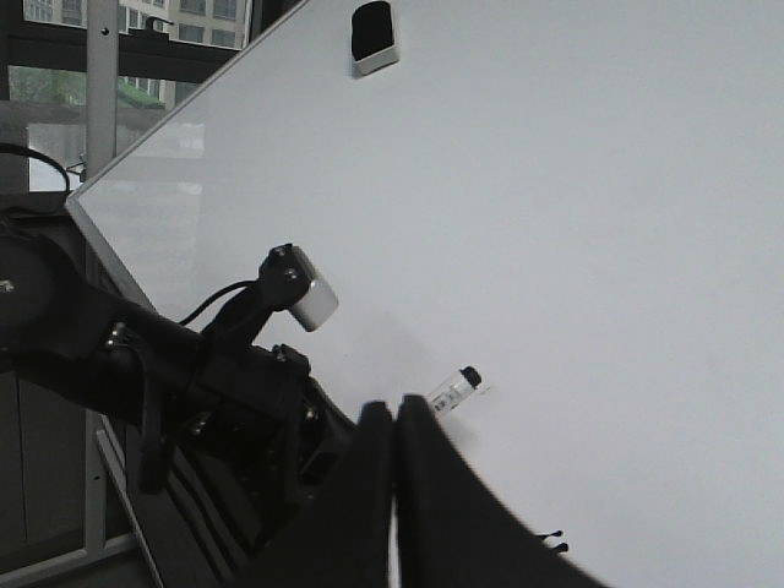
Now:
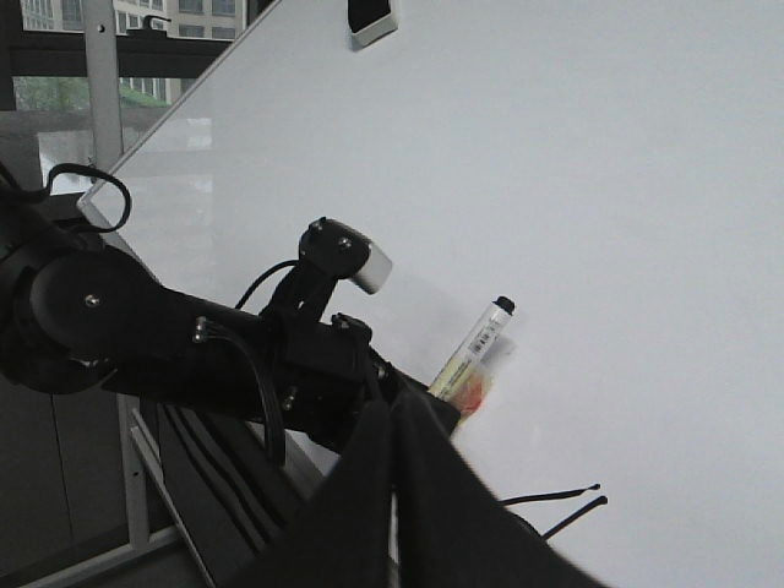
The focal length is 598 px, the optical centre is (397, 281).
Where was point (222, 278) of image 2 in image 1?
[200, 288]
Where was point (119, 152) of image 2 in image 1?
[112, 152]
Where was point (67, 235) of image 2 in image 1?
moved
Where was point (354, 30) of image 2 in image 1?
[357, 57]
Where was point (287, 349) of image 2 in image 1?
moved
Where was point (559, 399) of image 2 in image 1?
[529, 441]
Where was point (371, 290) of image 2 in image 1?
moved
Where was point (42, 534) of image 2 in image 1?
out of view
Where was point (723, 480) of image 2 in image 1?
[683, 535]
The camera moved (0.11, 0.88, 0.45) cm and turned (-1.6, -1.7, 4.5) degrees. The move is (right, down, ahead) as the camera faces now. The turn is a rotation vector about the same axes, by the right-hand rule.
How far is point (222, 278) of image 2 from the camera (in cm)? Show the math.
In image 1: (200, 288)
Lens distortion: small
Without the rotation = (200, 288) rotated by (1.6, 1.7, -4.5) degrees = (220, 286)
Parallax in y = 286 - 278 = 8 px, too small to triangulate
Depth ≈ 60.6 cm
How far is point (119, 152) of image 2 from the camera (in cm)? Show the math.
In image 1: (112, 152)
Lens distortion: small
Without the rotation = (112, 152) rotated by (1.6, 1.7, -4.5) degrees = (122, 158)
Parallax in y = 158 - 152 = 6 px, too small to triangulate
Depth ≈ 88.1 cm
